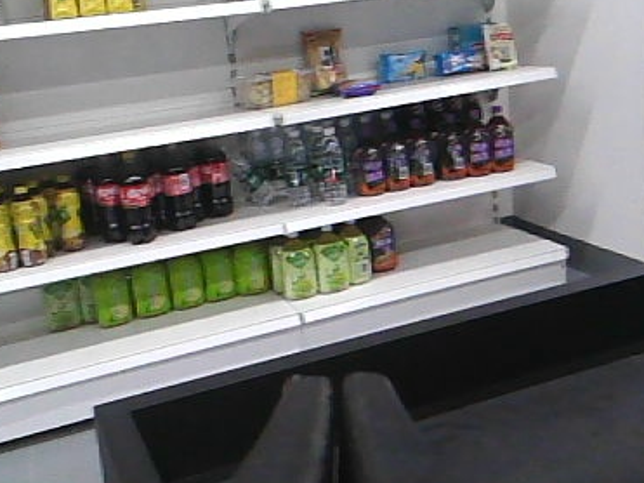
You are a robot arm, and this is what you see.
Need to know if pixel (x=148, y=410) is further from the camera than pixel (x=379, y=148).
No.
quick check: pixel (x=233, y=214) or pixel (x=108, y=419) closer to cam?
Pixel (x=108, y=419).
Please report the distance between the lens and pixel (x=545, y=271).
Approx. 264 cm.
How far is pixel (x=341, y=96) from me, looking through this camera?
Approx. 244 cm.
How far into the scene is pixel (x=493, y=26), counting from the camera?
Approx. 265 cm.
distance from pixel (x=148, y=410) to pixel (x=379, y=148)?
Approx. 189 cm.
